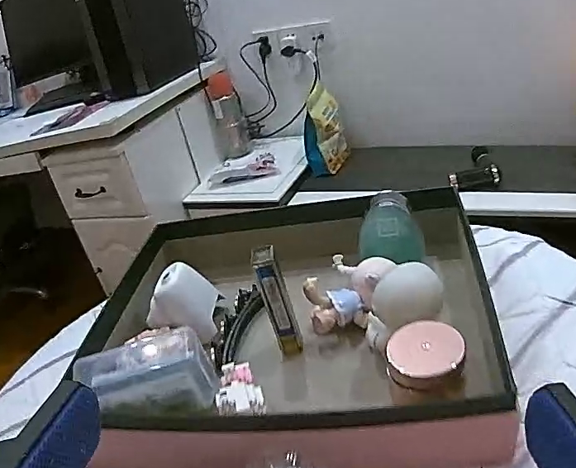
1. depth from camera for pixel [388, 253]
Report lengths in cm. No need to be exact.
40
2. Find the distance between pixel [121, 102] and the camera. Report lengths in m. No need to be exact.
1.29
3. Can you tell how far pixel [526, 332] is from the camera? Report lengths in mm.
326
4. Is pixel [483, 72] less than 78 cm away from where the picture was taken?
No.
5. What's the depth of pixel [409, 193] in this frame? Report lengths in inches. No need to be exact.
17
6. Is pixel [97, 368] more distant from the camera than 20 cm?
Yes.
